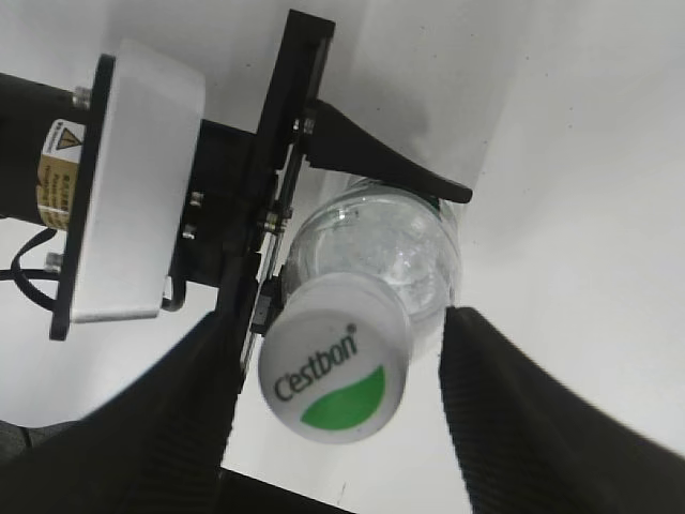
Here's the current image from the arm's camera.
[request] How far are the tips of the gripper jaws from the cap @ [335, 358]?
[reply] 0.5 inches
